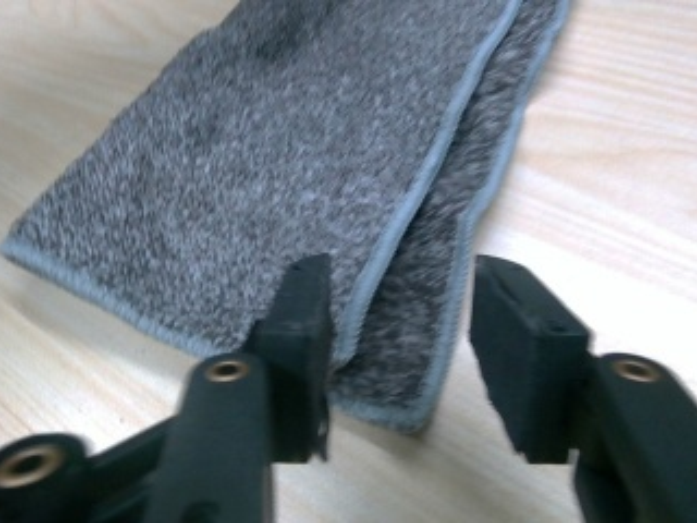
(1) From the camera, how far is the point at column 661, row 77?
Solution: 18.3 cm.
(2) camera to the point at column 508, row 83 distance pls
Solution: 18.2 cm.
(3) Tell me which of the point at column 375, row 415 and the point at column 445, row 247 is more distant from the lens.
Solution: The point at column 445, row 247.
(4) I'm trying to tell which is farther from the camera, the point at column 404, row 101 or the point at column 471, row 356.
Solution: The point at column 404, row 101.
